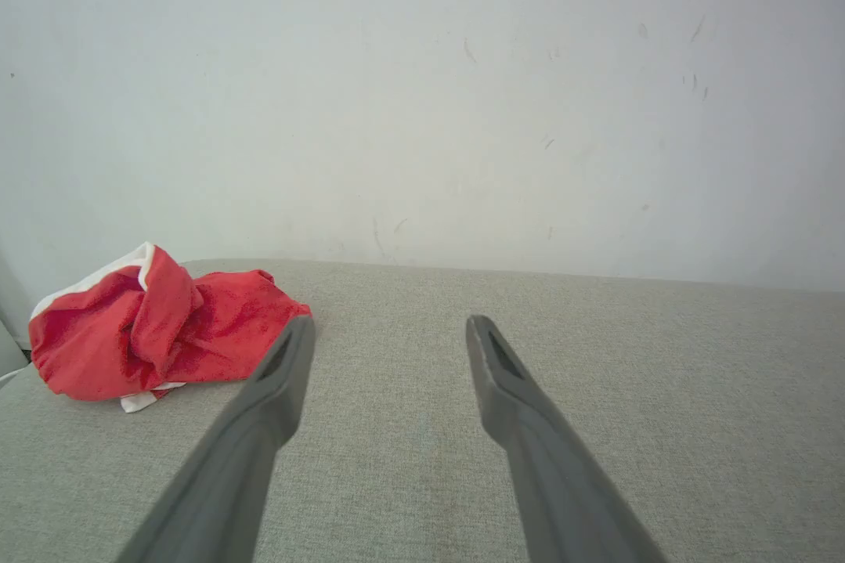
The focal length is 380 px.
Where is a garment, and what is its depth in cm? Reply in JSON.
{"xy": [143, 330], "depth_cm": 25.4}
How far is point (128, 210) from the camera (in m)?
0.633
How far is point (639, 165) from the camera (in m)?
0.513
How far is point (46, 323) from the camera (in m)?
0.275
